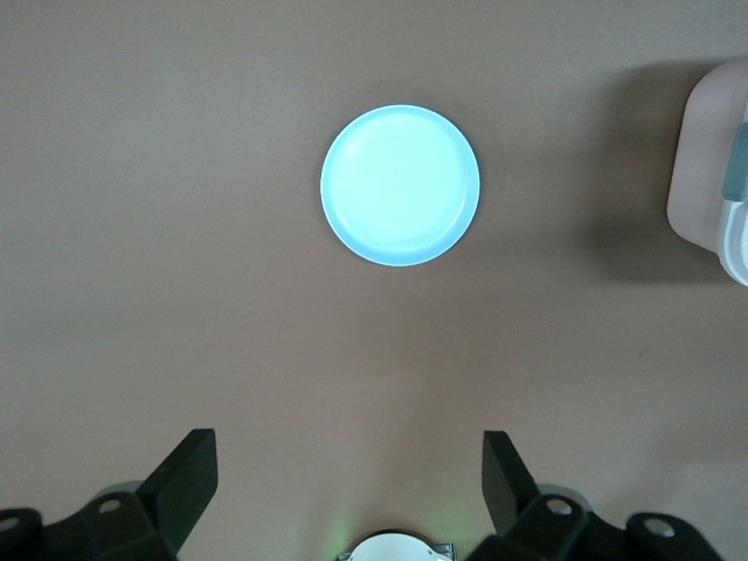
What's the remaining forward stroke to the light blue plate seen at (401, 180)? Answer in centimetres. 38.9 centimetres
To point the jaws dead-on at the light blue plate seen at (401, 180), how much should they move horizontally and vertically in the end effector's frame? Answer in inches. 1.5 inches to the right and 6.0 inches up
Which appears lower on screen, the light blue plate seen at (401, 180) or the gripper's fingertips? the gripper's fingertips
